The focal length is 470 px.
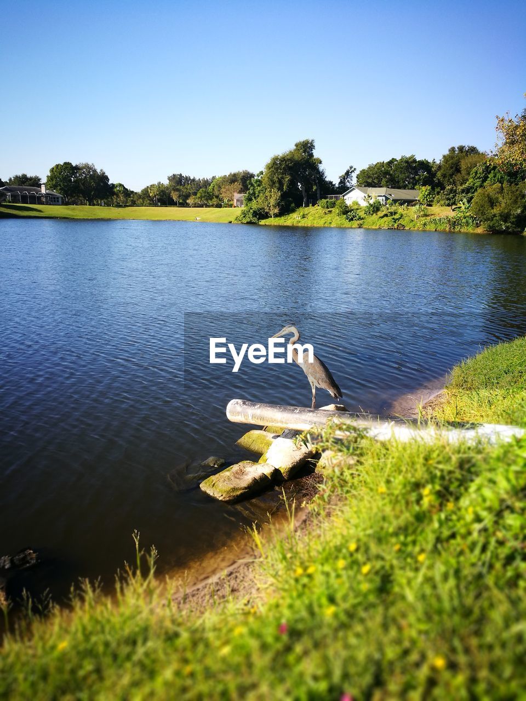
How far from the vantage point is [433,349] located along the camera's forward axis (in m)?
20.7

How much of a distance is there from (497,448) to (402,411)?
28.0 ft

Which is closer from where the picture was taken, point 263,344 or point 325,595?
point 325,595

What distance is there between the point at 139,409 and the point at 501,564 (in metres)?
11.1

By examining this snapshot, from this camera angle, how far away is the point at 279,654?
3670 millimetres

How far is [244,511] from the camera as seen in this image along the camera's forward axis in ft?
31.1

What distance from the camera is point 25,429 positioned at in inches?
487

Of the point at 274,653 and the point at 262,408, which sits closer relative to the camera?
the point at 274,653

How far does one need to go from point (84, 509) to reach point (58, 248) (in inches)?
1885

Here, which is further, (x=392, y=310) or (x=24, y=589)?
(x=392, y=310)

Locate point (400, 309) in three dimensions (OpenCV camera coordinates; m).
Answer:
(8.14, -2.42, 27.91)

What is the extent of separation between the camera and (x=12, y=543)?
859 centimetres

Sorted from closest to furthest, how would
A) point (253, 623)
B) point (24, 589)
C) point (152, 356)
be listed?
point (253, 623) < point (24, 589) < point (152, 356)

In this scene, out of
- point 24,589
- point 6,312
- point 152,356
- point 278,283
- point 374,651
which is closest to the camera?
point 374,651

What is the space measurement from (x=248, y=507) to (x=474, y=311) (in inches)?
882

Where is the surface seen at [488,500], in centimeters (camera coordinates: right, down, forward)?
(219, 146, 456)

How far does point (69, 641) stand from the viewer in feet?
14.1

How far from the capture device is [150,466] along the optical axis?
36.1ft

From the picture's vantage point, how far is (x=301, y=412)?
1012 cm

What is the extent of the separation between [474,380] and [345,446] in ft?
29.3

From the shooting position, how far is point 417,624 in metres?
3.64

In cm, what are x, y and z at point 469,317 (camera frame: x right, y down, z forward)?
(1137, -180, 2594)

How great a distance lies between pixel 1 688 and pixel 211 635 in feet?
5.60
